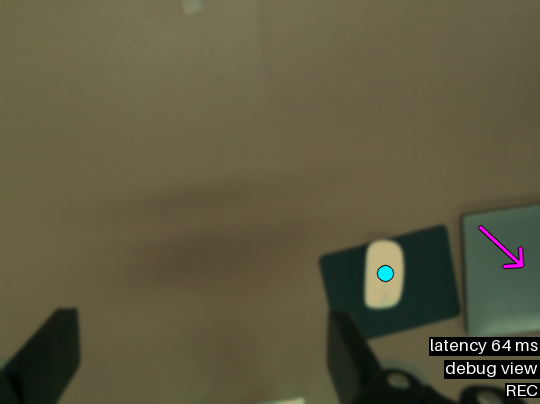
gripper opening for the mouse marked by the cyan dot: 0.060 m
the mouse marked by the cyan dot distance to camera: 0.648 m
